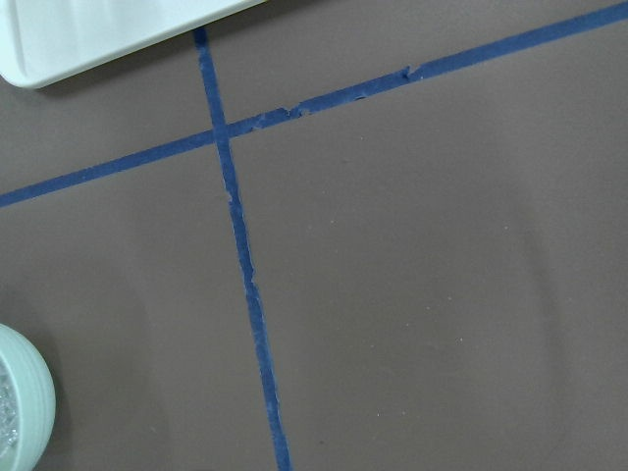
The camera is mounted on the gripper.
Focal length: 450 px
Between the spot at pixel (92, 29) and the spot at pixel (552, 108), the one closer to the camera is the spot at pixel (552, 108).
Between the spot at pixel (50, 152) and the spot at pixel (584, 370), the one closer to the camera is the spot at pixel (584, 370).
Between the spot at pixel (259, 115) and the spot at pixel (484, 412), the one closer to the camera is the spot at pixel (484, 412).
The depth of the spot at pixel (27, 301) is 34.9 centimeters.
